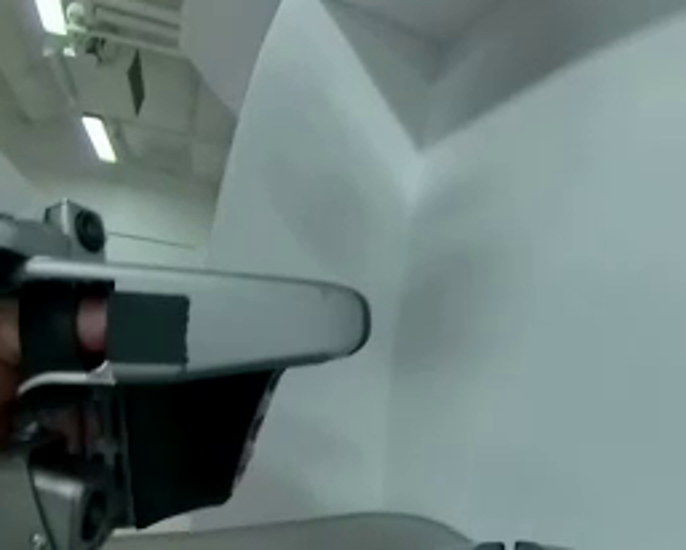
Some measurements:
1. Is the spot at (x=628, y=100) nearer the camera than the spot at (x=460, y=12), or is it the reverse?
The spot at (x=628, y=100)
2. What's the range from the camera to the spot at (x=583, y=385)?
Around 7.5 inches
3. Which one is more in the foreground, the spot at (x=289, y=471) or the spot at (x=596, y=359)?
The spot at (x=596, y=359)
